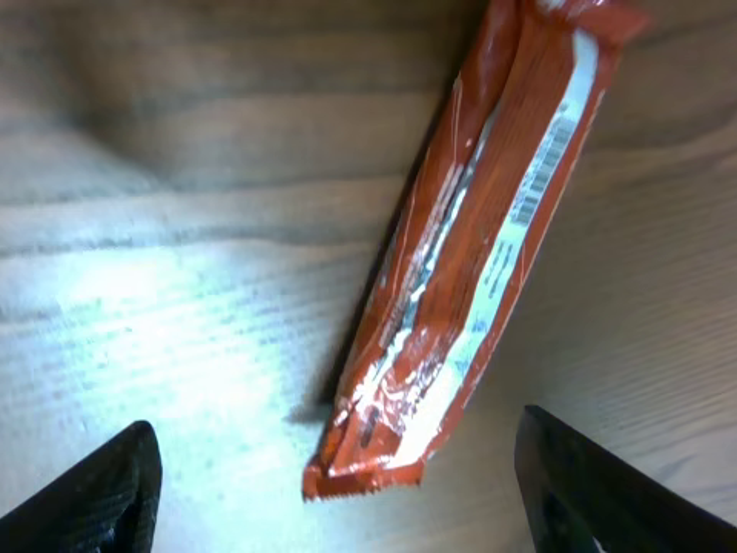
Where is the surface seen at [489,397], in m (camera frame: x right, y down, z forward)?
(0.051, 0.052, 0.219)

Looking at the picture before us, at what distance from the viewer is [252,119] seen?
131 mm

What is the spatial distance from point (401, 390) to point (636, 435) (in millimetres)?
175

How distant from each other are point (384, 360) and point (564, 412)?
0.401ft

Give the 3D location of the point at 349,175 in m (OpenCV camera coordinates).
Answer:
(-0.006, -0.030, 0.149)

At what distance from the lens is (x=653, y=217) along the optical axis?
0.203 metres

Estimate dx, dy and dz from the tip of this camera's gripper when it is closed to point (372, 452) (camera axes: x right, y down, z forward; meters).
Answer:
(0.010, 0.028, 0.084)

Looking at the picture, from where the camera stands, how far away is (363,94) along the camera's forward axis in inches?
5.50

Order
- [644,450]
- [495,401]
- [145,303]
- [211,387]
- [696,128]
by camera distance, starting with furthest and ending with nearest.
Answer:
1. [644,450]
2. [495,401]
3. [696,128]
4. [211,387]
5. [145,303]

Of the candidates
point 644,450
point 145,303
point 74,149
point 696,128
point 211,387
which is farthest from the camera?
point 644,450

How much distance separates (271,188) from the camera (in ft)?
0.466

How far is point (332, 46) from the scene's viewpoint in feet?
0.429

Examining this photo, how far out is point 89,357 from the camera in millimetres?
145

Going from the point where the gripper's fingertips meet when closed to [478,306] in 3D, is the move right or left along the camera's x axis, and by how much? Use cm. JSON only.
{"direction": "right", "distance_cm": 4.3}

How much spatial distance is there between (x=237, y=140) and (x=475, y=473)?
19.0cm

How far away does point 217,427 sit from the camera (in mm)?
174

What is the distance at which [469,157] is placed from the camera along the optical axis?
0.147 m

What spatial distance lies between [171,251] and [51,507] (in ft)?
0.289

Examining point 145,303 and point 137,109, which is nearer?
point 137,109

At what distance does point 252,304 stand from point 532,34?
113 mm

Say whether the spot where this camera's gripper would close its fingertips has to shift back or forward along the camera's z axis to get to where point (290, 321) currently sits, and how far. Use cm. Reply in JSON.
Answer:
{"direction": "forward", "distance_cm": 7.1}

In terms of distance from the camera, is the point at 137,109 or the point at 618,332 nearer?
the point at 137,109

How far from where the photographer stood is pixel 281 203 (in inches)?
5.72

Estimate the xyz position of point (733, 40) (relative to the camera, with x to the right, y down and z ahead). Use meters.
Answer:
(0.122, -0.079, 0.178)

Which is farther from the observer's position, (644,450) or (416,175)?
(644,450)

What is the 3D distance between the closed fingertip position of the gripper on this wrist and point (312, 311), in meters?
0.076

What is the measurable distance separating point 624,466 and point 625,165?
0.143m
